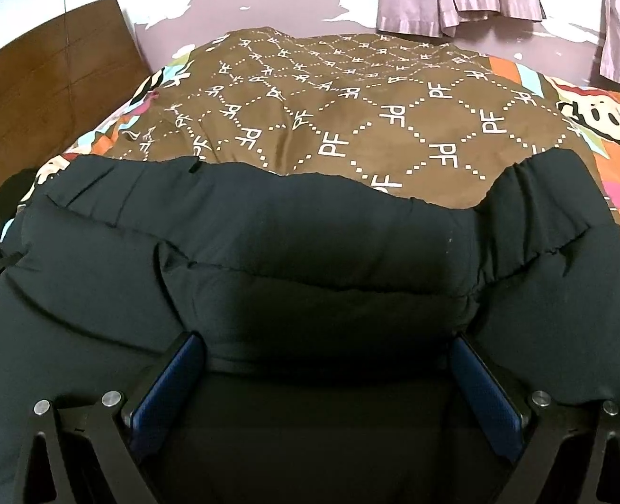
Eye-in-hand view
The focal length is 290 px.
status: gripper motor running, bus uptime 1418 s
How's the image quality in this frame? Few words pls Slightly soft, evenly lit
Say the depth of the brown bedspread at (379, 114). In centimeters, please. about 25.0 cm
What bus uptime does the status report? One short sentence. The reported bus uptime is 1418 s.
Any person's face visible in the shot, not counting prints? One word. No
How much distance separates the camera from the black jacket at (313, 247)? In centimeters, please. about 11.9 cm
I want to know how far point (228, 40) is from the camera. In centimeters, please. about 52.7 cm
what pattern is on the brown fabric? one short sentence It has white letter-like monograms and dotted diagonal lines forming diamonds.
